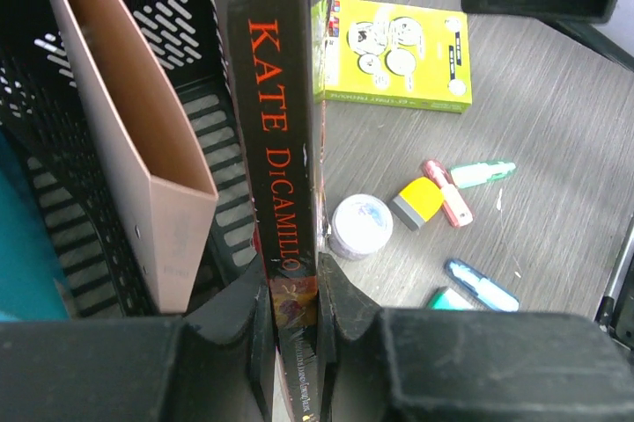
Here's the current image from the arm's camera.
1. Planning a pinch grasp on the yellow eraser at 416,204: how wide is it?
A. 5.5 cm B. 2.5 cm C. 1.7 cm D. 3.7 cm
A. 5.5 cm
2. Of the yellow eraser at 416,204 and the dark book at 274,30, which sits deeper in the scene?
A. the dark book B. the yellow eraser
B. the yellow eraser
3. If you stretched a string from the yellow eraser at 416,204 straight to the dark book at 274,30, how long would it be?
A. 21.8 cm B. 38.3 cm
B. 38.3 cm
